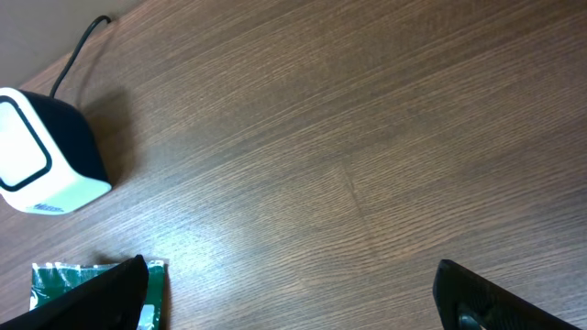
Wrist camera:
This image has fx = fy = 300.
**Question:** How long is a straight line from the fingertips to the green-and-white plastic packet near 58,276 in cm?
**Answer:** 39.8

